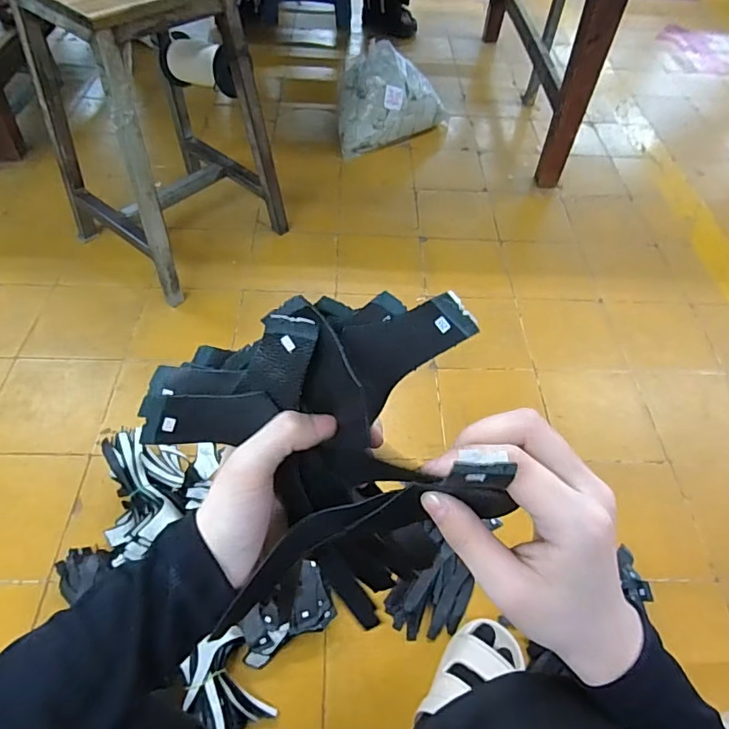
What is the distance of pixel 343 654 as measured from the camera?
691mm

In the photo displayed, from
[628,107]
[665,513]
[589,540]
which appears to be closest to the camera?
[589,540]

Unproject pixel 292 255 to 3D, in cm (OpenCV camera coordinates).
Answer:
(-16.2, -24.6, 114.5)

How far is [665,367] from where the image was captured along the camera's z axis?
1.01 metres

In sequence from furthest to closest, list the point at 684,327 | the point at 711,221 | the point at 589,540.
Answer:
the point at 711,221 → the point at 684,327 → the point at 589,540

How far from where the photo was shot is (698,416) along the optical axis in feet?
3.11

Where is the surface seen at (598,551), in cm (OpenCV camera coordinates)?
(9.9, 7.9, 21.6)

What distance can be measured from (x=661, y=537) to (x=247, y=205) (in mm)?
1087

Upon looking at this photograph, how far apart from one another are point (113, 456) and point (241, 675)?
34.6cm

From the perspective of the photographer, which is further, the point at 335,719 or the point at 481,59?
the point at 481,59

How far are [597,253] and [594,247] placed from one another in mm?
22

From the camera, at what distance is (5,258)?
1.07 meters

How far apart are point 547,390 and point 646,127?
108.5cm

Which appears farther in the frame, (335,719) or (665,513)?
(665,513)

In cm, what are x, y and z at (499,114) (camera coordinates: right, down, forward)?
(44.7, -82.7, 167.7)

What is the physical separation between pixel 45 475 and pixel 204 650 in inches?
15.18

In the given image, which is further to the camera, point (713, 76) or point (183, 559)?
point (713, 76)

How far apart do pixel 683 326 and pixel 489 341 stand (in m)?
0.41

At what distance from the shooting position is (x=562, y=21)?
138.6cm

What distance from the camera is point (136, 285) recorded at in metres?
1.05

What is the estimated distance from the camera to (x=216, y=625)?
26.3 cm

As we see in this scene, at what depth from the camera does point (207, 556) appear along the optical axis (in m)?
0.26

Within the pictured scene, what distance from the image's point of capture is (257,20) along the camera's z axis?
1725 millimetres
